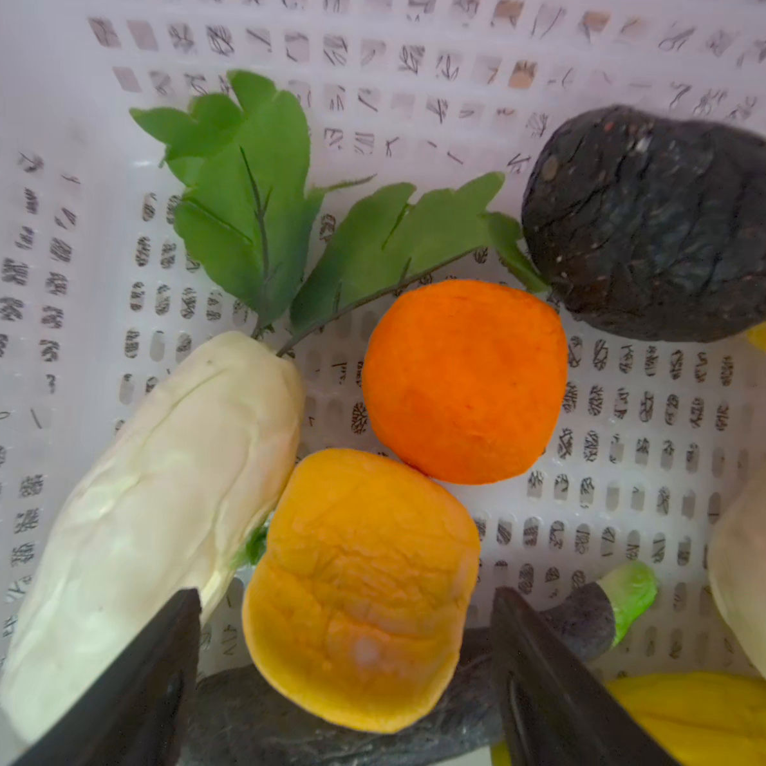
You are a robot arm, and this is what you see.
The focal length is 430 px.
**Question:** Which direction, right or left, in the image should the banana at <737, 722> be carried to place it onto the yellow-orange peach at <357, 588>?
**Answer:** left

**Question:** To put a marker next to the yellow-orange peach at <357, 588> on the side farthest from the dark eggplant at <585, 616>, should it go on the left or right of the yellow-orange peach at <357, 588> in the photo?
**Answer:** left

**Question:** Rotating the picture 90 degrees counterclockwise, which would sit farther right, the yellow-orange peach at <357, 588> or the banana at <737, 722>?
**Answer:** the banana

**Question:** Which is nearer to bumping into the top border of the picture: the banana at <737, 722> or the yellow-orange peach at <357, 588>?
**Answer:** the yellow-orange peach

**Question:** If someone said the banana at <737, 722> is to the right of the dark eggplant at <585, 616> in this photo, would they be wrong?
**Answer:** no

